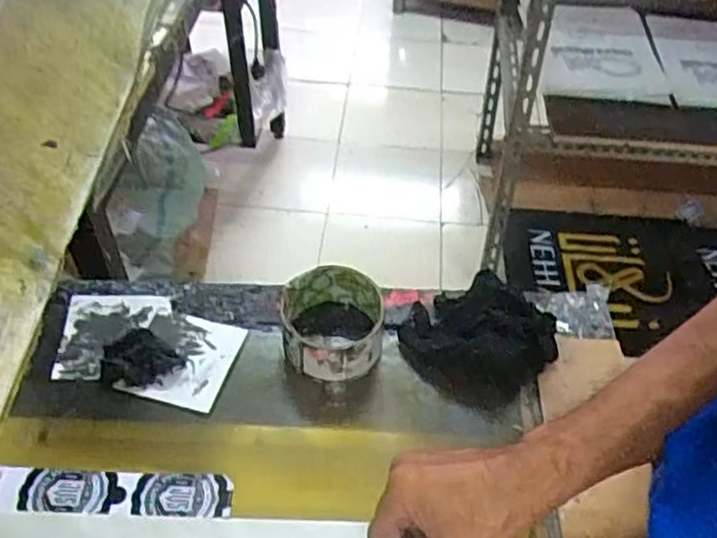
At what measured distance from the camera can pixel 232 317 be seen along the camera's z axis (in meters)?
0.58

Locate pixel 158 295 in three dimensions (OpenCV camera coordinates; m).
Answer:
(-0.168, 0.023, 0.592)

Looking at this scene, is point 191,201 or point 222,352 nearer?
point 222,352

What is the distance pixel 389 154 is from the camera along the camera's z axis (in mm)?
2008

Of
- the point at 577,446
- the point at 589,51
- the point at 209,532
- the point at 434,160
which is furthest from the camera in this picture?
the point at 434,160

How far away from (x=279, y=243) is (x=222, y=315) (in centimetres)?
115.5

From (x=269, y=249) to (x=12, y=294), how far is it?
1.59 m

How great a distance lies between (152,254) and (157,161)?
0.20 metres

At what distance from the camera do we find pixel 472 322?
54.6cm

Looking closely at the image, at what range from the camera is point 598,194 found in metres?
1.80

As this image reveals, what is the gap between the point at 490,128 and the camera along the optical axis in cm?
183.1

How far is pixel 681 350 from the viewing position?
422 mm

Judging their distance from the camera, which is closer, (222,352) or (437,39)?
(222,352)

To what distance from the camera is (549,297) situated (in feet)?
1.98

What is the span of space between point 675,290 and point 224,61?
1.17 metres

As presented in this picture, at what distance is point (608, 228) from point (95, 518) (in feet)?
4.99

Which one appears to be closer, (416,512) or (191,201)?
(416,512)

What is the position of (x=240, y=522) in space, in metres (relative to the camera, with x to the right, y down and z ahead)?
(-0.078, 0.170, 0.469)

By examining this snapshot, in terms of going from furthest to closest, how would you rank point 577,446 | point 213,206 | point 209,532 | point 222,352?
point 213,206 > point 222,352 > point 209,532 > point 577,446

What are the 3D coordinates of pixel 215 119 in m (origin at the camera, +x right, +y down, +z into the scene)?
(-0.314, -0.328, 1.539)

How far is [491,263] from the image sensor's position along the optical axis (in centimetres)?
152.1

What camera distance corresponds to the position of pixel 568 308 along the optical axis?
59.6 centimetres

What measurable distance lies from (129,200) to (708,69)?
3.891ft
